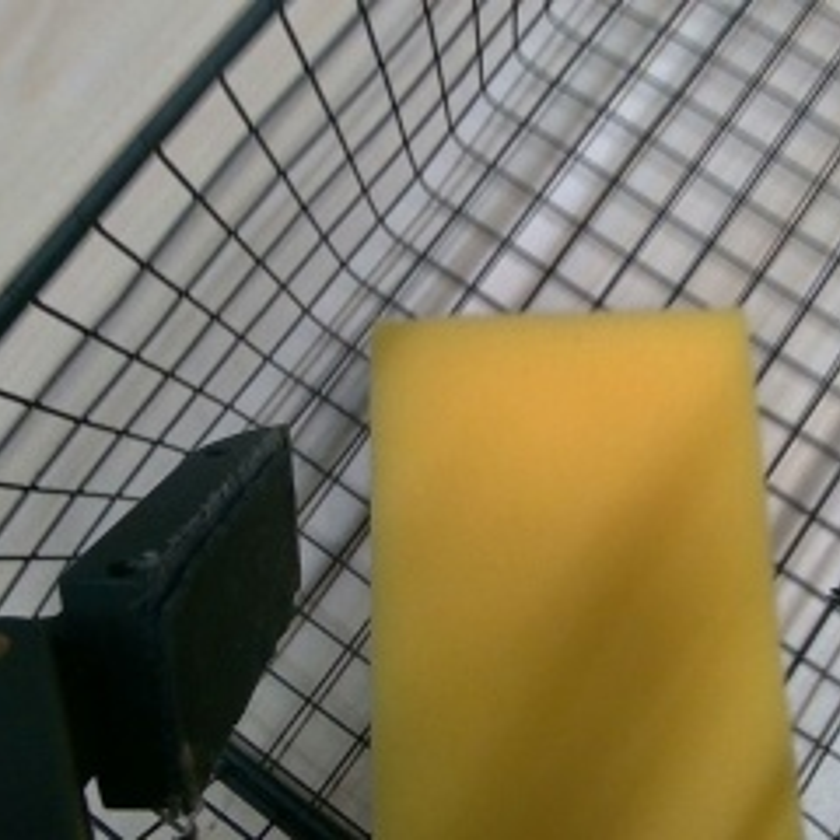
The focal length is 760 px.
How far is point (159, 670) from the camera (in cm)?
6.3
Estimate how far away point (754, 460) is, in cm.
12.7
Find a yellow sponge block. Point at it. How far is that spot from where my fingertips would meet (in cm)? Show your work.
Where the fingertips would meet: pixel (576, 470), depth: about 11.4 cm
Yellow sponge block: pixel (579, 719), depth: about 11.7 cm
Ahead = object depth - fingertip depth = 11.7 - 11.4 = 0.3 cm
Right of the fingertips: about 0.1 cm
Down from the fingertips: about 3.9 cm
Distance = sqrt(ahead^2 + right^2 + down^2) = sqrt(0.3^2 + 0.1^2 + 3.9^2) = 3.9 cm
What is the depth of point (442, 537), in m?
0.124
